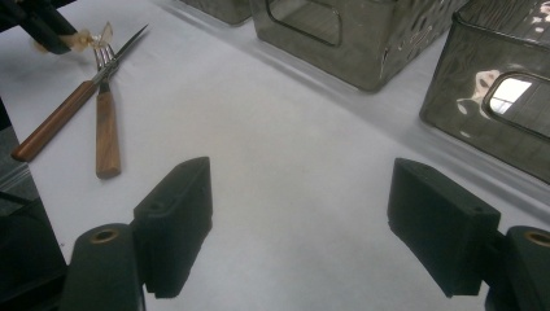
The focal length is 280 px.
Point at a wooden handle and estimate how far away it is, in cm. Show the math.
Position in the image: (36, 140)
Edges: (18, 160), (94, 84)
Apparent span = sqrt((94 - 18)**2 + (160 - 84)**2) = 107 px
Real span ~ 9.7 cm
Distance from the camera = focal length * real span / apparent span = 280 * 9.7 / 107 = 25.4 cm
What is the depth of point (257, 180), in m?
0.199
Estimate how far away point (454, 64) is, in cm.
15.8
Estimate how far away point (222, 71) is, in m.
0.276
